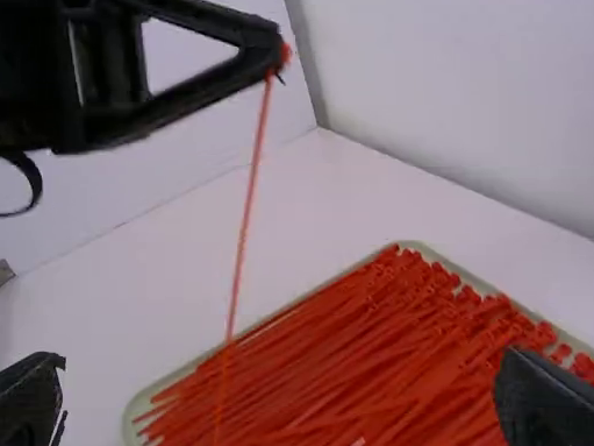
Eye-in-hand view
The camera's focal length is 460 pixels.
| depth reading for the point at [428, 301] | 45.9 centimetres |
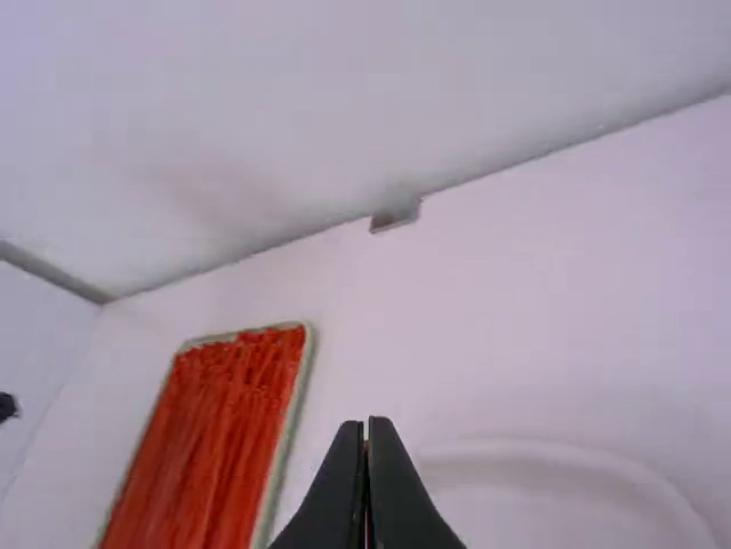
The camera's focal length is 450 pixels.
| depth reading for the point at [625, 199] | 34.0 centimetres |
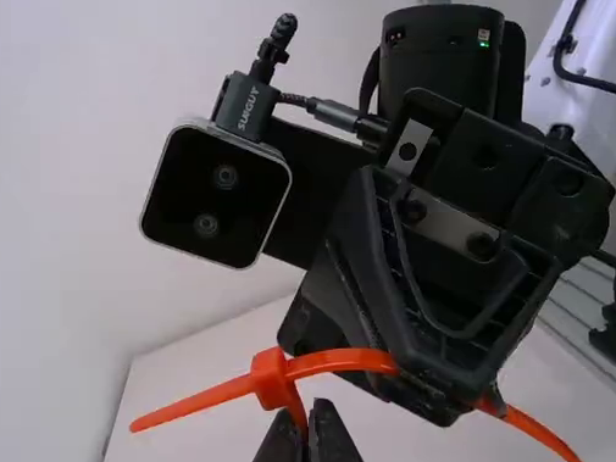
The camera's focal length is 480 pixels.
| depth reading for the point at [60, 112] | 78.7 centimetres |
